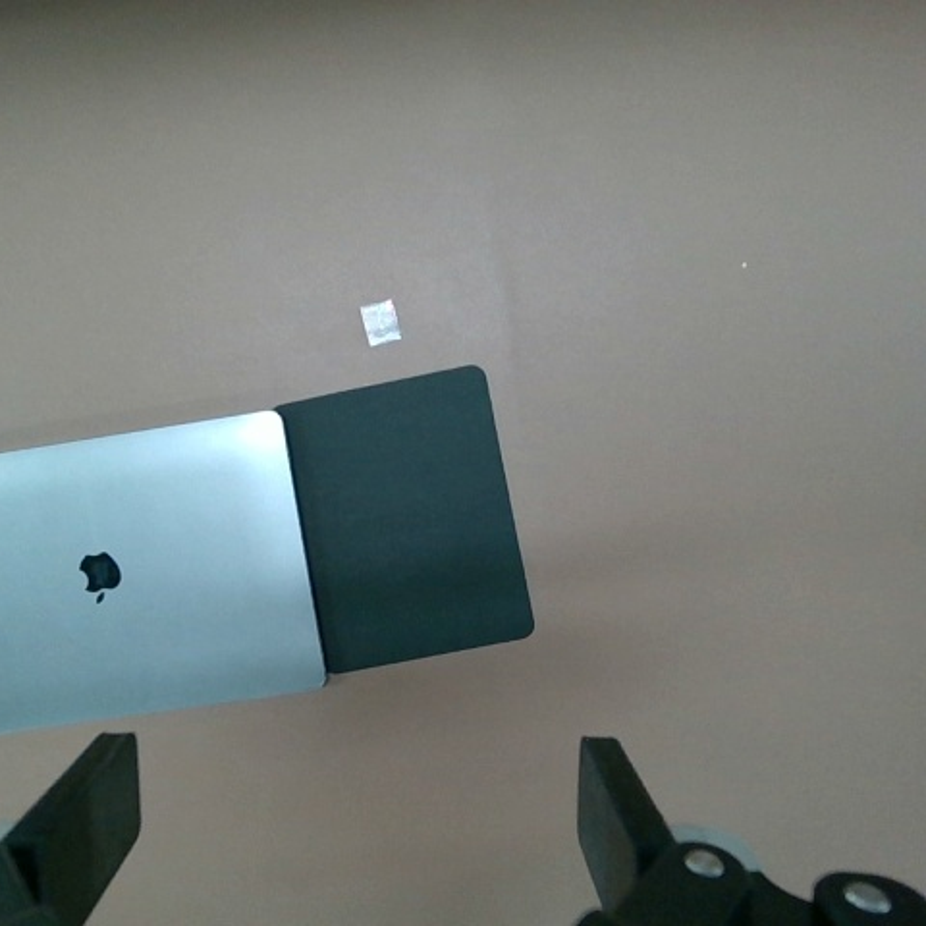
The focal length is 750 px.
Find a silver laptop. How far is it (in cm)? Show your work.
Pixel: (107, 577)
Edge pixels: (84, 440), (127, 712)
Span in pixels = √((127 − 84)² + (712 − 440)²) = 275 px
Actual span ≈ 20.6 cm
Depth = focal length × actual span / span in pixels = 750 × 20.6 / 275 = 56.2 cm
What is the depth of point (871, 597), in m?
0.55
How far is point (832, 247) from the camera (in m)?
0.53
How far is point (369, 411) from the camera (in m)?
0.55
